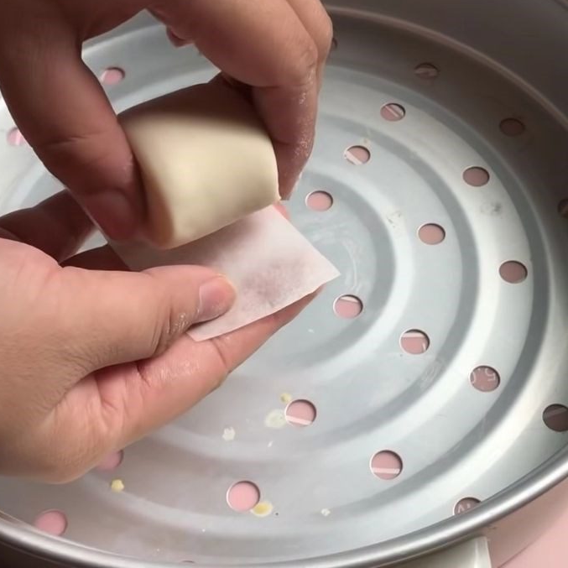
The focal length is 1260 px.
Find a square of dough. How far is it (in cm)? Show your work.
Pixel: (200, 162)
Endpoints: (199, 85), (202, 236)
Apparent size = sqrt((202 - 199)^2 + (236 - 85)^2) = 151 px
Physical size ≈ 4.0 cm
Distance from the camera = focal length * physical size / apparent size = 1260 * 4.0 / 151 = 33.4 cm
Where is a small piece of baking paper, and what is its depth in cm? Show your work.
Pixel: (247, 267)
Endpoints: (122, 258), (336, 268)
Apparent size = sqrt((336 - 122)^2 + (268 - 258)^2) = 214 px
Physical size ≈ 6.3 cm
Distance from the camera = focal length * physical size / apparent size = 1260 * 6.3 / 214 = 37.1 cm
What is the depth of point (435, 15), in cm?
47.7
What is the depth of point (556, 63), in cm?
44.5
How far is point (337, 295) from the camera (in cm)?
41.3
